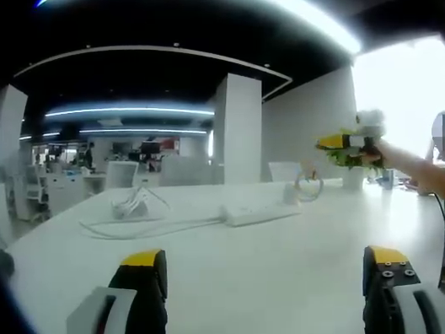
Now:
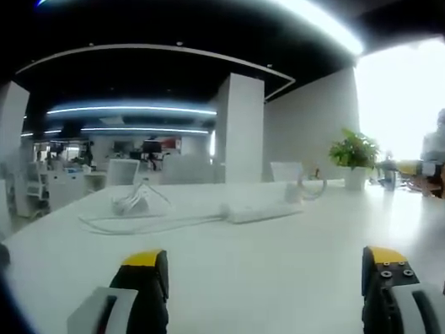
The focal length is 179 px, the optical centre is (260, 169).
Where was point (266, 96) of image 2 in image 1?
[264, 96]
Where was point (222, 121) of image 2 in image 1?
[220, 121]
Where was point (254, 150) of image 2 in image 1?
[253, 150]
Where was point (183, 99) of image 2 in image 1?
[181, 99]
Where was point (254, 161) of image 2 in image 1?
[252, 161]
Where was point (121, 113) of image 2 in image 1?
[119, 114]
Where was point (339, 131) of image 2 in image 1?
[336, 130]
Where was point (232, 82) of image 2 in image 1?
[229, 82]
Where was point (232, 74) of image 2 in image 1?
[229, 74]
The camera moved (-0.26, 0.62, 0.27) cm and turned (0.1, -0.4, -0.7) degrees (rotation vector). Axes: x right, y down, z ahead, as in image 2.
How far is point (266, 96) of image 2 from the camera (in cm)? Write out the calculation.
Same point in image 1: (264, 96)
Lens distortion: too large to triangulate
Depth by eye: about 388.8 cm
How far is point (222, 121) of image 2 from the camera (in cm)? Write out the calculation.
Same point in image 1: (220, 121)
Lens distortion: small
Without the rotation = (220, 121) rotated by (-0.1, 0.4, 0.7) degrees = (222, 121)
Disparity in x = 222 - 222 = 0 px, too small to triangulate
Depth by eye: about 318.5 cm
